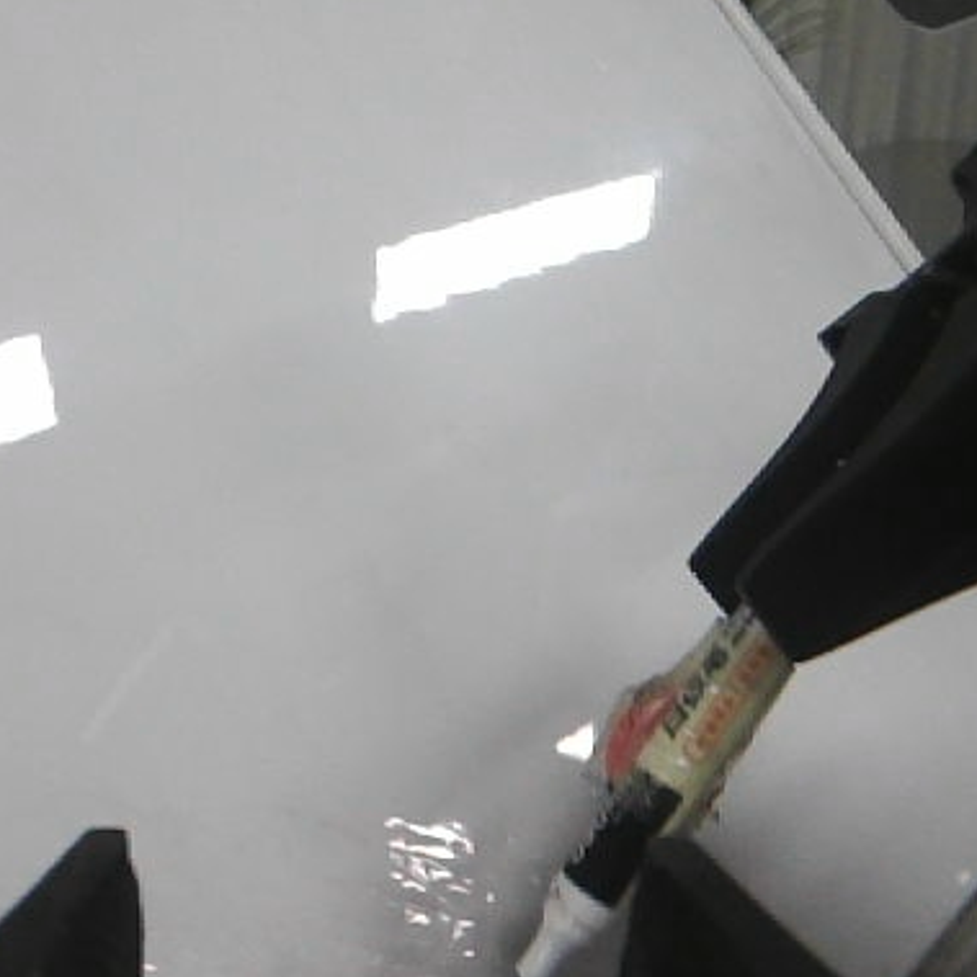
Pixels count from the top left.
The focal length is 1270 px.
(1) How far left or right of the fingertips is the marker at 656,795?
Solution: My estimate is 5.7 cm right.
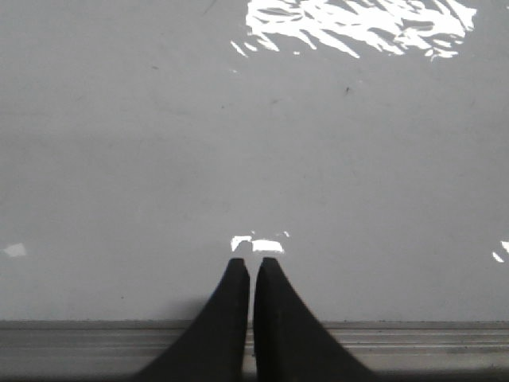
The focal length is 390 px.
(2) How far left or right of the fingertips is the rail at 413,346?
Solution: My estimate is 6.0 cm right.
